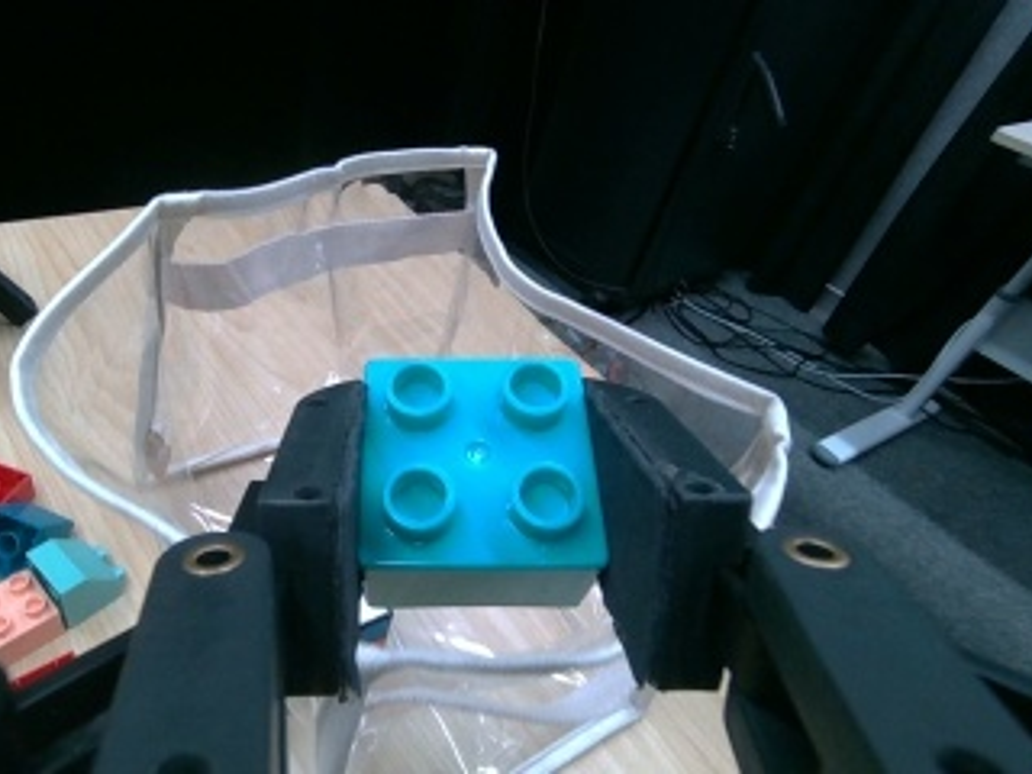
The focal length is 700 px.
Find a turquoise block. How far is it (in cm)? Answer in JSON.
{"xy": [478, 501], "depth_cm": 9.4}
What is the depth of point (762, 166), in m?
1.743
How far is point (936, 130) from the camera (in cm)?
176.1
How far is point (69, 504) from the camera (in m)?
0.397
